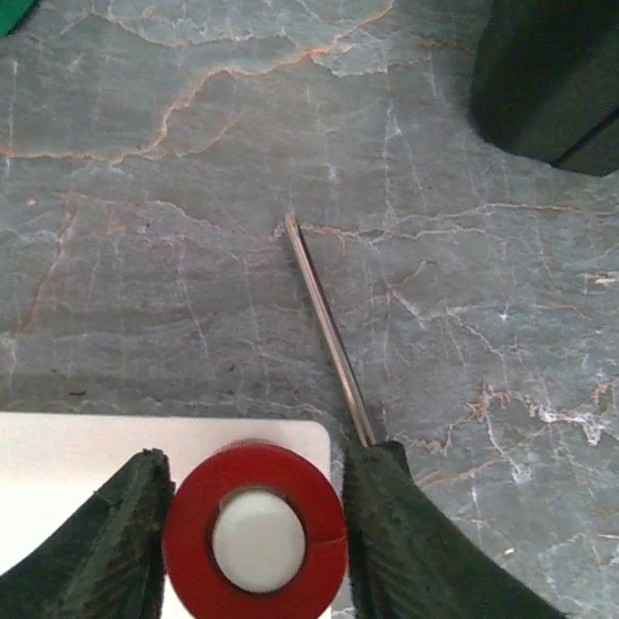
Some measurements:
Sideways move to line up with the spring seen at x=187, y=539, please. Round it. Estimate: 1 cm left.
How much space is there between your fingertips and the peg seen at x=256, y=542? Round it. Close to 2 cm.
